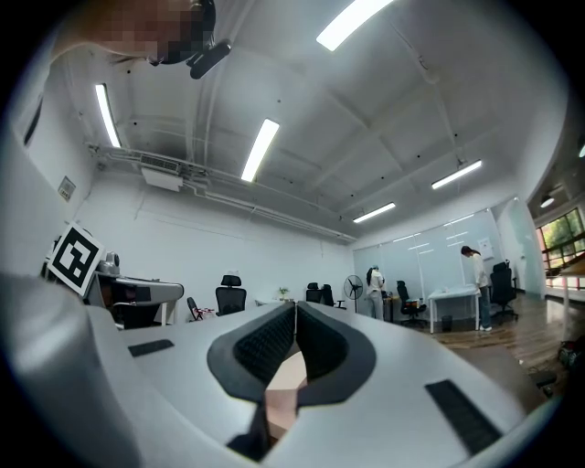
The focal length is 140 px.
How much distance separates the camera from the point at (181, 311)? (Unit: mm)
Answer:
2078 mm.
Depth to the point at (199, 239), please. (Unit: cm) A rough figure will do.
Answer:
272 cm.
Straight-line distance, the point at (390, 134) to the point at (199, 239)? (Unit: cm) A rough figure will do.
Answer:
462 cm.
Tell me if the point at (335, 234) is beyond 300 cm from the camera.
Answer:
Yes.
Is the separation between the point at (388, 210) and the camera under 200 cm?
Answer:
No.
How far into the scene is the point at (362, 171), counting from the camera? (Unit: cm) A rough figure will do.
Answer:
313 cm.
